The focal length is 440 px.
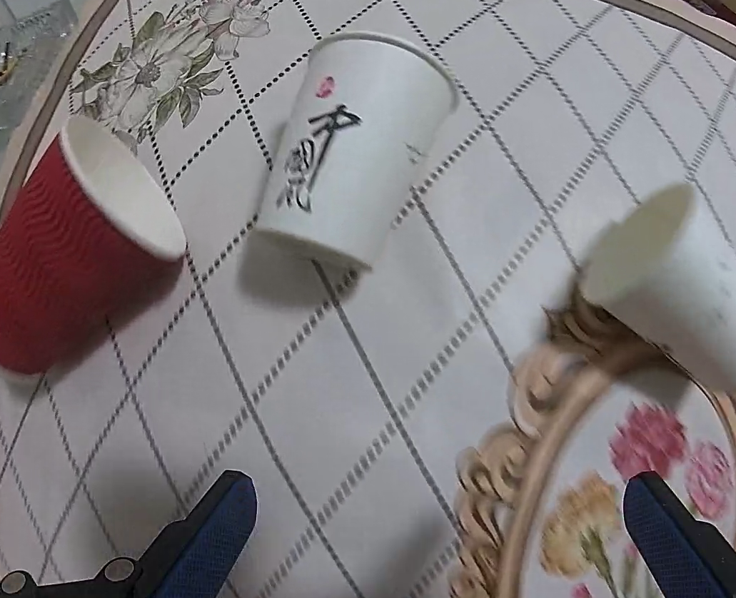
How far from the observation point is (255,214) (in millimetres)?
218

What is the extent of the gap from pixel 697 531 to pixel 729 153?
29.0 cm

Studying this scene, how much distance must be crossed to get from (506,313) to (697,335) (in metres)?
0.09

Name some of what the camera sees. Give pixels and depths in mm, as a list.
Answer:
- plain white paper cup (679,285): 140 mm
- red corrugated paper cup (66,264): 149 mm

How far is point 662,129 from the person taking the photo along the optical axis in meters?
0.23

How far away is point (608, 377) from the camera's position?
0.633ft

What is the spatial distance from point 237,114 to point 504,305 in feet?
0.60

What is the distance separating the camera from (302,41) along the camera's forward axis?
244mm

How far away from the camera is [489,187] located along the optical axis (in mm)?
216

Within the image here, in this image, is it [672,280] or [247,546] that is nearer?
[672,280]

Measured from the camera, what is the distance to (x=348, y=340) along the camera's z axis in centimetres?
20.2

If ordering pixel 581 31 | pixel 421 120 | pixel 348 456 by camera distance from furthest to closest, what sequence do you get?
pixel 581 31
pixel 348 456
pixel 421 120

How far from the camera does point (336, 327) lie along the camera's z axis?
0.667 feet

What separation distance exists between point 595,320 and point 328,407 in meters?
0.14

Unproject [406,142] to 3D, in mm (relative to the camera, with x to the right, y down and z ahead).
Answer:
(13, -62, 166)

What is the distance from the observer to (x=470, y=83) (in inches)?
9.14

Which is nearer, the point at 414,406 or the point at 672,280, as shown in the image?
the point at 672,280

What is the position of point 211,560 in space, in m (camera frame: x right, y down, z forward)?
(-0.039, 0.058, 0.084)
